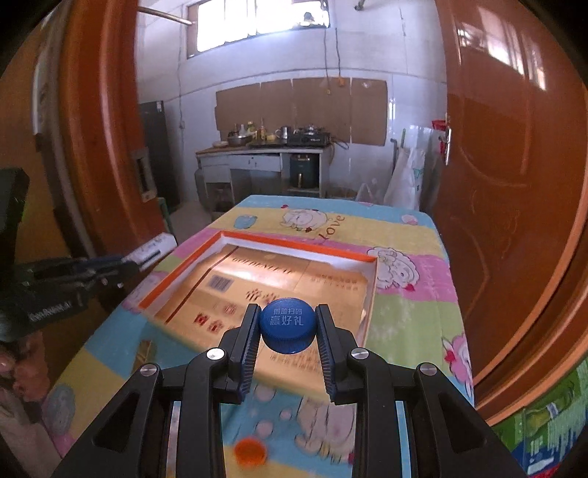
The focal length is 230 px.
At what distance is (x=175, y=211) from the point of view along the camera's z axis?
2.635 meters

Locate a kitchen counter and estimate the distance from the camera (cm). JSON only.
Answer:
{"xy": [261, 151], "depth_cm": 169.5}

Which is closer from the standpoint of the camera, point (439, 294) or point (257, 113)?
point (439, 294)

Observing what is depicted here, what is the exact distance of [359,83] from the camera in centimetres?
157.4

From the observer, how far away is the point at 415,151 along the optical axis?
118.3 centimetres

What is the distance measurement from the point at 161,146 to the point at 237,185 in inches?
52.21

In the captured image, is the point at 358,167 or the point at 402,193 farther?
the point at 358,167

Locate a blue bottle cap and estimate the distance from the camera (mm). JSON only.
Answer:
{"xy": [288, 324], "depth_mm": 108}

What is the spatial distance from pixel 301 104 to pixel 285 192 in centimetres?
91.3

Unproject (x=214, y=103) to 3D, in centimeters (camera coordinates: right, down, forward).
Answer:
(-86.1, -167.9, 206.4)

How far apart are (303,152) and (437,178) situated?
3.577 ft

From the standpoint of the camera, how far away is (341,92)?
167.8cm

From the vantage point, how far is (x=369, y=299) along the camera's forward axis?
284mm

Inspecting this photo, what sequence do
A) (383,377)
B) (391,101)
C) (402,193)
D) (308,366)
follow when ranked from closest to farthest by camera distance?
(383,377), (308,366), (402,193), (391,101)

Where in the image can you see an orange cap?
(250, 452)

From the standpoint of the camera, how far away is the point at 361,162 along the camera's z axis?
1.955m

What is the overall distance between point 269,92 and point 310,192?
115.9 cm

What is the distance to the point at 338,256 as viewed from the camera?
363 mm

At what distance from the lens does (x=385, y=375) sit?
0.062 metres

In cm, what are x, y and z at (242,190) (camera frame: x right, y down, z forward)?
(-46.5, -60.4, 214.0)
